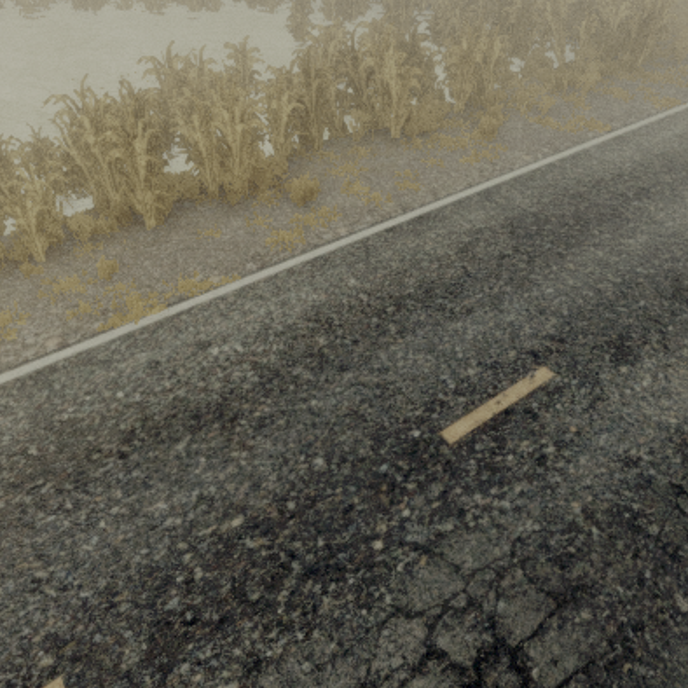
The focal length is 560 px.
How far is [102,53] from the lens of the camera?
53.2ft

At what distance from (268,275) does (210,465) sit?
324 cm

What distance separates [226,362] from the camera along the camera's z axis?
6865 millimetres

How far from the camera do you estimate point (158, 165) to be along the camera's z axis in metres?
8.74

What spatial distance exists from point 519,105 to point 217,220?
8.02 meters

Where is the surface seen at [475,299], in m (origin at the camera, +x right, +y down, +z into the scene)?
(1.83, -0.65, 7.87)

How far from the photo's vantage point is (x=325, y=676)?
4.64 meters

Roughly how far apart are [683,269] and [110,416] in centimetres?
830

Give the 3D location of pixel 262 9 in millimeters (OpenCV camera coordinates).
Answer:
(-2793, -11453, 18324)

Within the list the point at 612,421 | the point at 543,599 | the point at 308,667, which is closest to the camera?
the point at 308,667

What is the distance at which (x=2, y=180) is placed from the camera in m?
9.41

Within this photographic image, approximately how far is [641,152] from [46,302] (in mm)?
11297

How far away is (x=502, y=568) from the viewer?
17.5 ft

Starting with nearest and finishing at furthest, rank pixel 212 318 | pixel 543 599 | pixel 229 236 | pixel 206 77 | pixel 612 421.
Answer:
pixel 543 599
pixel 612 421
pixel 212 318
pixel 229 236
pixel 206 77

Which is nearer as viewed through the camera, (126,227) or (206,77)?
(126,227)

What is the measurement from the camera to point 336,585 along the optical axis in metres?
5.12

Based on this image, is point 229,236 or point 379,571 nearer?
point 379,571

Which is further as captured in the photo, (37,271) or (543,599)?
(37,271)

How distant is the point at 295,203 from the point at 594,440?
6117 mm

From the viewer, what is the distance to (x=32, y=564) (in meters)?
5.05

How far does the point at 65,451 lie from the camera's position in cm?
588

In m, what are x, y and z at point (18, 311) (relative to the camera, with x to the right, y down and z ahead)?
(-4.52, -0.46, 7.56)

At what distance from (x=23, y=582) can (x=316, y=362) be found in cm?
368
